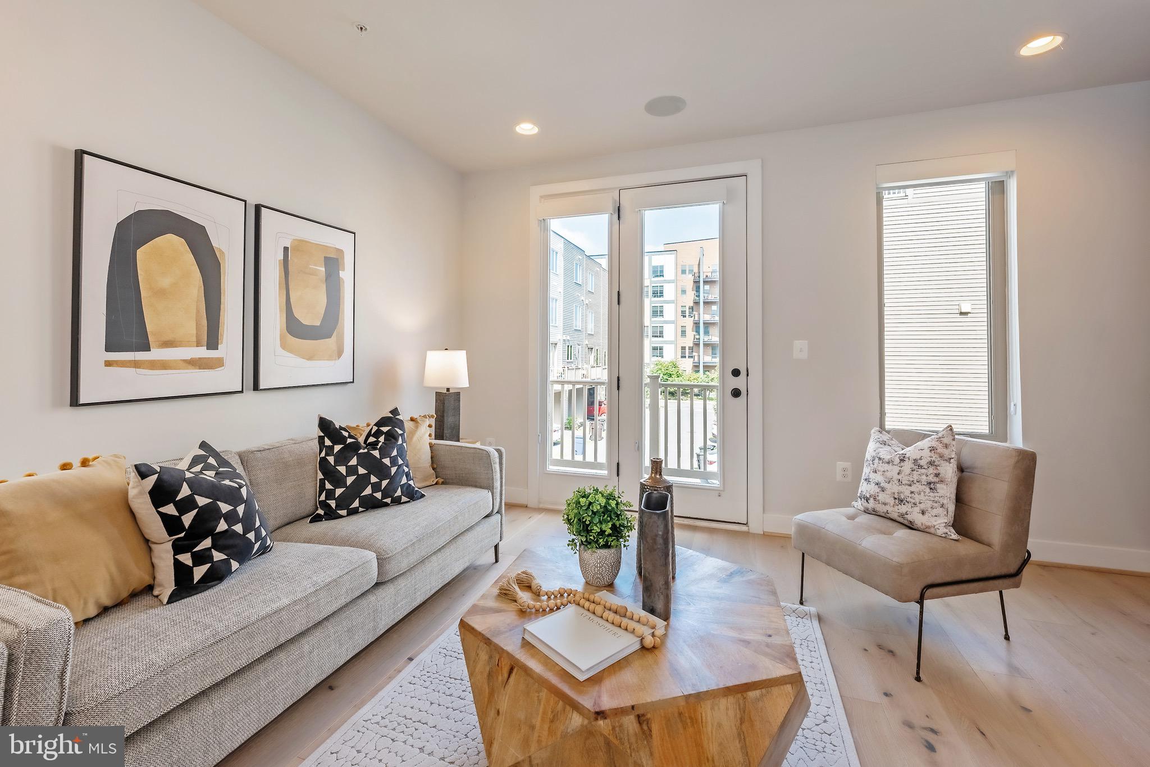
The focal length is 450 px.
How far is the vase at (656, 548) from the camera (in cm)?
141.0
